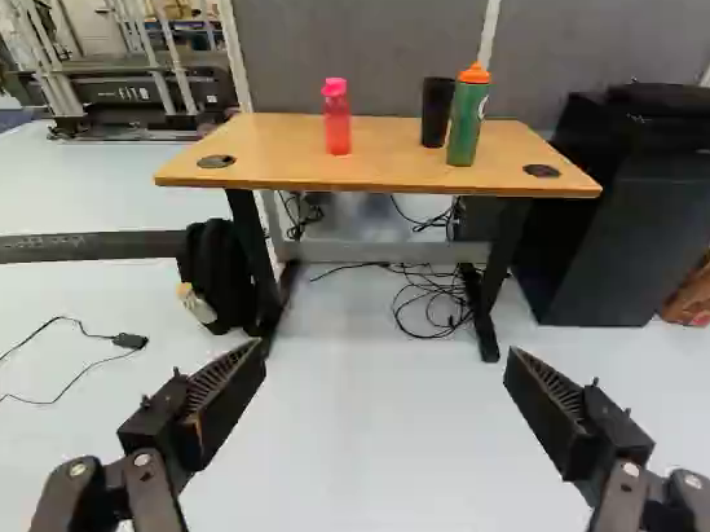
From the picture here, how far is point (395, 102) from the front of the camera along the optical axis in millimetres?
1169

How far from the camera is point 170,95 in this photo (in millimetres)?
2905

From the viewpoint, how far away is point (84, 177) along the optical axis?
8.354ft

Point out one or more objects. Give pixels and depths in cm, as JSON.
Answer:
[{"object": "green bottle", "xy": [464, 128], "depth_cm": 72.2}, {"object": "black cup", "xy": [436, 113], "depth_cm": 83.0}, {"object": "table", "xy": [269, 152], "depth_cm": 89.2}]

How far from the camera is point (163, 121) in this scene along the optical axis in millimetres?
3101

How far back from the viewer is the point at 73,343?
4.129 feet

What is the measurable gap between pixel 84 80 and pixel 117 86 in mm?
303

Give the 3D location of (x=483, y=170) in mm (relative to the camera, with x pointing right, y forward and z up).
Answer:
(327, 769, 243)

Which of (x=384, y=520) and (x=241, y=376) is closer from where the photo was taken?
(x=241, y=376)

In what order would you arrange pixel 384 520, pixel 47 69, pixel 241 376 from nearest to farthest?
pixel 241 376
pixel 384 520
pixel 47 69

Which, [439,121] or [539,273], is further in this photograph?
[539,273]

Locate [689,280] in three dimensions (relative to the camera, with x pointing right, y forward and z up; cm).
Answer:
(133.2, 108.6, -5.4)

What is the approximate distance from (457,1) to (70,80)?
3.548 metres

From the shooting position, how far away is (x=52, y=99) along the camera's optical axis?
2983mm

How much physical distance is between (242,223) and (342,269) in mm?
611

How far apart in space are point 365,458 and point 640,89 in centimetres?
137.8

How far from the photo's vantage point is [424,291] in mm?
1401

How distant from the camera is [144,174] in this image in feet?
8.428
